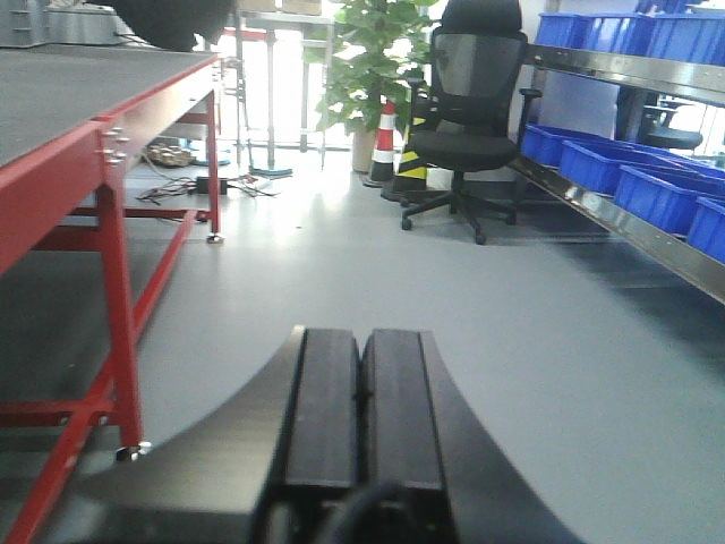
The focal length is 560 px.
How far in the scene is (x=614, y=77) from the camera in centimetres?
212.5

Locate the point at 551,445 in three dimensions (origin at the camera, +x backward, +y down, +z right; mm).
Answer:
(-1392, 498, 494)

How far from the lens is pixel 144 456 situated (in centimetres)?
7.6

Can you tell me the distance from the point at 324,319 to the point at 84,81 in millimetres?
1012

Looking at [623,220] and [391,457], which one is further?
[623,220]

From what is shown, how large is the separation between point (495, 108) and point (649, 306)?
4.089 feet

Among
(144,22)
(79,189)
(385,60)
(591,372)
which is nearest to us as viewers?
(79,189)

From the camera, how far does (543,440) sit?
1.408m

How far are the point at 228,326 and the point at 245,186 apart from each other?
5.033 ft

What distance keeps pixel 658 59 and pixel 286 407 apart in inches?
85.59

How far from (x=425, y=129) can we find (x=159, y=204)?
1.453 metres

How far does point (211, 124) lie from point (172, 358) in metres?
1.057

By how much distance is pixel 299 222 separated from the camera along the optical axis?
9.152 ft

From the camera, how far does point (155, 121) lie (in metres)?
1.277

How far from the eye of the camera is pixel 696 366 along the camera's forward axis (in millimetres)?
1762

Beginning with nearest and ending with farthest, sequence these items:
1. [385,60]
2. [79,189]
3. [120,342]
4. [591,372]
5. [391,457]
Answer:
[391,457] < [79,189] < [120,342] < [591,372] < [385,60]

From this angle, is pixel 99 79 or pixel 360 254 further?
pixel 360 254

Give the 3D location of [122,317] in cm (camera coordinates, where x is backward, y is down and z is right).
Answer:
(-113.7, 14.8, -46.2)

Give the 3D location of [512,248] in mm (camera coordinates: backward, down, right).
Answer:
(-2600, 19, 749)

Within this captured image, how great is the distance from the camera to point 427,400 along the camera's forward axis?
0.097 meters

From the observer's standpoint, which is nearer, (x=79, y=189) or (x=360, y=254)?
(x=79, y=189)

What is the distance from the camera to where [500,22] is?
2.786 metres

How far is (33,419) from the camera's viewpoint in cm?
122.5
